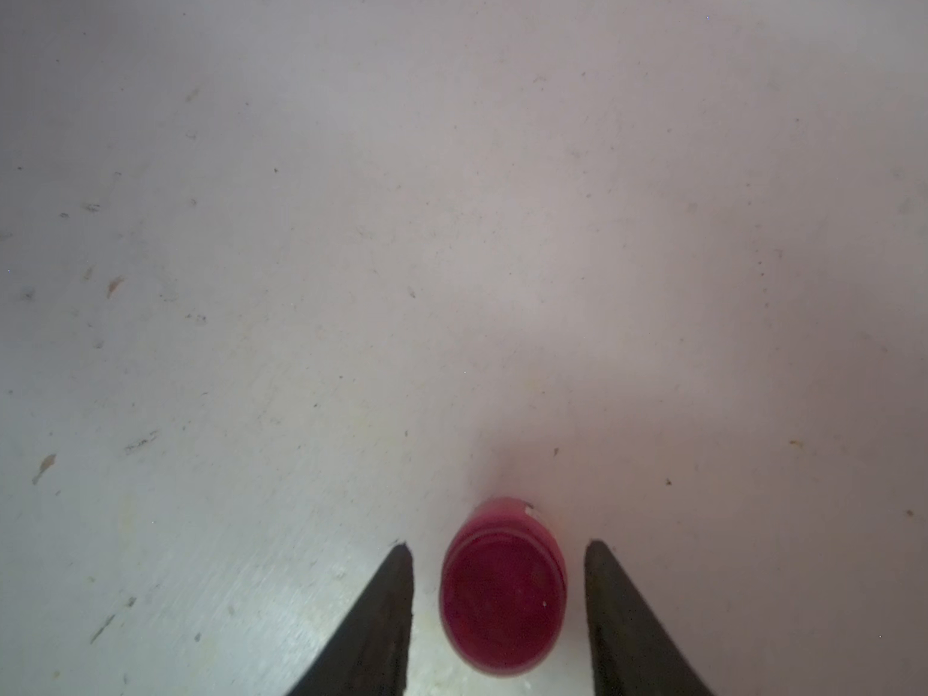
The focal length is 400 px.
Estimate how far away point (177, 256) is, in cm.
15.3
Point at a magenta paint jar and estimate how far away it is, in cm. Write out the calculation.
Location: (503, 569)
Opposite edges: (440, 586), (566, 586)
Apparent size = 566 − 440 = 126 px
Actual size ≈ 2.9 cm
Depth = focal length × actual size / apparent size = 400 × 2.9 / 126 = 9.2 cm
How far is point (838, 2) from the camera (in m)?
0.16
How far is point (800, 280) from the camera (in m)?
0.14
